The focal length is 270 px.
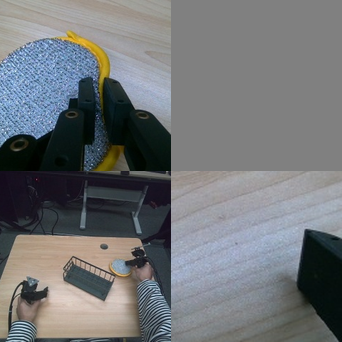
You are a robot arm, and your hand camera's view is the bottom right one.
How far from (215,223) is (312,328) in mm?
56

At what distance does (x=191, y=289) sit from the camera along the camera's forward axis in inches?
4.16

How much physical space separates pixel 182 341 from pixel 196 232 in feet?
0.15

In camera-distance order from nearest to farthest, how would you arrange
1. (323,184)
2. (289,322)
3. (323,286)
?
(323,286), (289,322), (323,184)

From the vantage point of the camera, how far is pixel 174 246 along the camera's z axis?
0.11 meters

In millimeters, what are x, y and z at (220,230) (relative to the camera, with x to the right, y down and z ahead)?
(-16, -11, 119)

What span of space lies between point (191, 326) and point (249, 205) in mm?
60

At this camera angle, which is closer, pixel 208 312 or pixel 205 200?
pixel 208 312

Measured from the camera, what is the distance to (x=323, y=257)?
0.09 m

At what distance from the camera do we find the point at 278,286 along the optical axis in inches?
4.52

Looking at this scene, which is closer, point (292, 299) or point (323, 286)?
point (323, 286)

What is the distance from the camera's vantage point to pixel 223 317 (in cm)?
10.4

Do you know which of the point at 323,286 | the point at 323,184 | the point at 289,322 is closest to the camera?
the point at 323,286

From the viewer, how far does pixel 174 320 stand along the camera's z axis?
0.10 metres

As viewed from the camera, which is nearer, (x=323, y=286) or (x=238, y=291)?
(x=323, y=286)

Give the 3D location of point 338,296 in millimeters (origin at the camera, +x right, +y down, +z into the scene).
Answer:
(21, 10, 82)

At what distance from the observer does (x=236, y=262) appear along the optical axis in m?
0.12

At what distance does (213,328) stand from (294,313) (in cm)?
3.2

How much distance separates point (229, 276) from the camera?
0.367ft

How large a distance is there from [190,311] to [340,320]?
0.166ft

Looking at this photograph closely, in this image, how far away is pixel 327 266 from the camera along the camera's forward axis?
86mm

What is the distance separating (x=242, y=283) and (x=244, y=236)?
0.02 metres

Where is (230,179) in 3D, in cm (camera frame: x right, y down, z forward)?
(-1.3, -3.8, 13.2)
